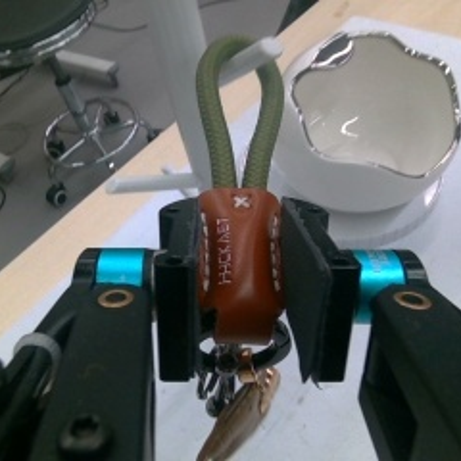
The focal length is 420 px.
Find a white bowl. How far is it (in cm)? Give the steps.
Position in the image: (369, 139)
Edges: (359, 213), (381, 33)
Size in pixels = √((381 - 359)² + (213 - 33)²) = 181 px
True size ≈ 13.4 cm
Distance from the camera = focal length × true size / size in pixels = 420 × 13.4 / 181 = 31.1 cm
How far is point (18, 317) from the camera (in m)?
0.342
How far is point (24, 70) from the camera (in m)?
1.837
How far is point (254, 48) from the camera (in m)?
0.141
